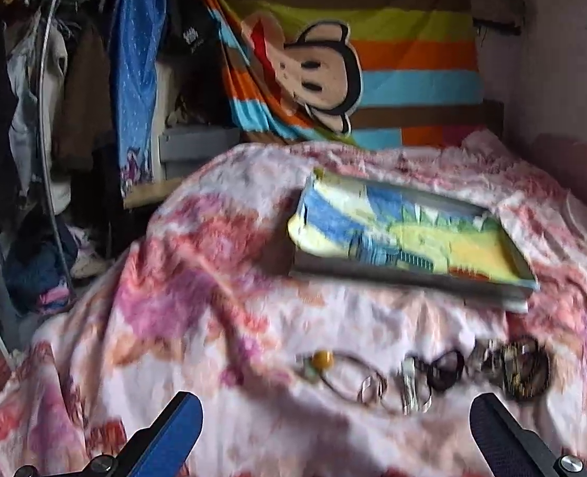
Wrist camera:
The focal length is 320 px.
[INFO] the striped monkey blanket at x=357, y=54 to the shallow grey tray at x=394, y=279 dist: 61in
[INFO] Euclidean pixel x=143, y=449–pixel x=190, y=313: 10in
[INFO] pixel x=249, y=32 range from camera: 55in
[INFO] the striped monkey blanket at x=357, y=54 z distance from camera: 59in
